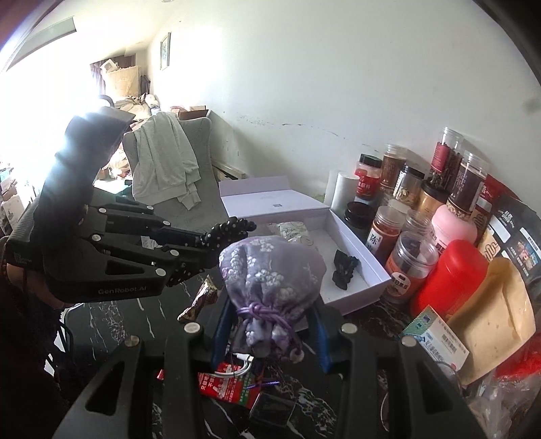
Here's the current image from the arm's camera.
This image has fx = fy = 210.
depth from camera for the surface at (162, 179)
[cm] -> Estimated at 84.0 centimetres.
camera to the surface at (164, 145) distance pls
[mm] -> Roughly 807 millimetres.
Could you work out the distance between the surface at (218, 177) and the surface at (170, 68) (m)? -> About 1.301 metres, straight-line.
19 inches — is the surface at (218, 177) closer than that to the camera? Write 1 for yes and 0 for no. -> 0
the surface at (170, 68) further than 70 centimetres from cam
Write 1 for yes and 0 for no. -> 1
